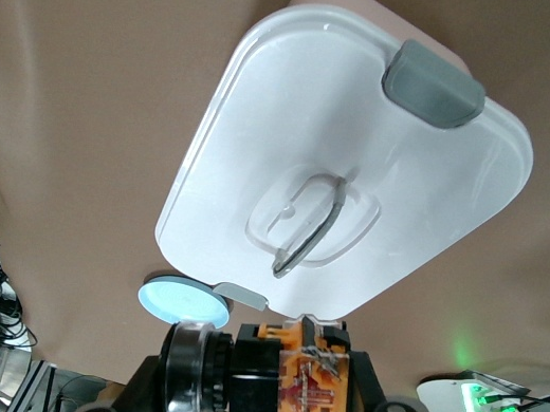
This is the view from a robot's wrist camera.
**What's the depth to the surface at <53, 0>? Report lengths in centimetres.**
about 42.2 centimetres

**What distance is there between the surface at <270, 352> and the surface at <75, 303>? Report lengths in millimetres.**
about 934 millimetres

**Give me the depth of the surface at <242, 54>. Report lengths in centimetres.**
about 27.0 centimetres

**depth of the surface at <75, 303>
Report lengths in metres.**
about 0.940 metres

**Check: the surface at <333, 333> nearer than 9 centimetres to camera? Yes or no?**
no

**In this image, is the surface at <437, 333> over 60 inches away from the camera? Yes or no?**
no

